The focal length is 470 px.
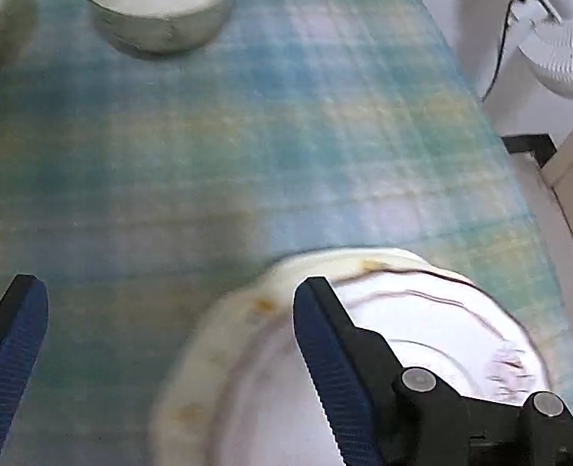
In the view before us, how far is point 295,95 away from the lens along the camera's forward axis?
1.156 ft

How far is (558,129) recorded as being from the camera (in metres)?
1.254

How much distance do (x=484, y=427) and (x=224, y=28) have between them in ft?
1.221

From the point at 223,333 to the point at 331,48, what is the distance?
0.876ft

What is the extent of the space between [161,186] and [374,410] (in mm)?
248

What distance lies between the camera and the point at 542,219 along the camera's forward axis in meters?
1.254

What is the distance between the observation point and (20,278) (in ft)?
0.332

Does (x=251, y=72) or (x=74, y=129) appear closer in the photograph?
(x=74, y=129)

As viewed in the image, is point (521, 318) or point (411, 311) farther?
point (521, 318)

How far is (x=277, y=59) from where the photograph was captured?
366 millimetres

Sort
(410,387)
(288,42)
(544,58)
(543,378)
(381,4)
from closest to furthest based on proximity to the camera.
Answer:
(410,387) → (543,378) → (288,42) → (381,4) → (544,58)

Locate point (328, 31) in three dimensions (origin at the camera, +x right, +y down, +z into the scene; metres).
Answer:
(0.043, -0.174, 0.393)

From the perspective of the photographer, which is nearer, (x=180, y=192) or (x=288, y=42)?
(x=180, y=192)

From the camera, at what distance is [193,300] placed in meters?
0.271

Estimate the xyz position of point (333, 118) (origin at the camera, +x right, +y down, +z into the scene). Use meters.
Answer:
(0.037, -0.084, 0.349)

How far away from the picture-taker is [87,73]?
330 millimetres

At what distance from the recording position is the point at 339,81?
1.203 feet

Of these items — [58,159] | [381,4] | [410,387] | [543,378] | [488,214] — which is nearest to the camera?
[410,387]

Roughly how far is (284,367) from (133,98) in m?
0.224

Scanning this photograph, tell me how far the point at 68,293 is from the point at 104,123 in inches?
5.03

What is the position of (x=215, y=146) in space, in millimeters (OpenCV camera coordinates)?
(-48, -59, 320)

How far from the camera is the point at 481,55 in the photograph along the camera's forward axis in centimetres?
89.3

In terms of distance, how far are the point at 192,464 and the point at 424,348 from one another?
13.3 cm
